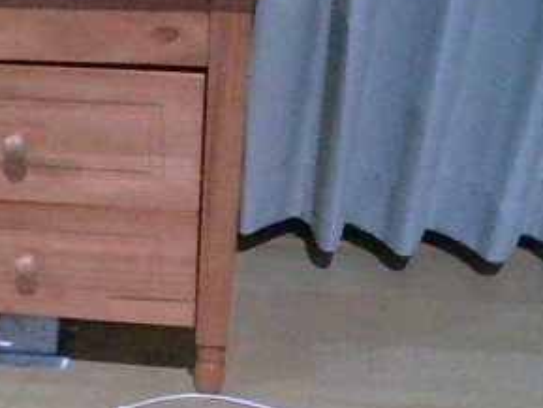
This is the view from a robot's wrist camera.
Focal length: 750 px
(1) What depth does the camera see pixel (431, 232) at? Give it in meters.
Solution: 1.354 meters.
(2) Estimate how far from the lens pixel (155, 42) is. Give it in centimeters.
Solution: 71.7 centimeters.
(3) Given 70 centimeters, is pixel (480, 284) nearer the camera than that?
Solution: No.
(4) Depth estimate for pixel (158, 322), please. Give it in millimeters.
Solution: 862 millimeters.
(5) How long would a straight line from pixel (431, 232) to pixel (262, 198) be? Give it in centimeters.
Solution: 37.0 centimeters.
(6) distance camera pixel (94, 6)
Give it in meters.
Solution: 0.705 meters.
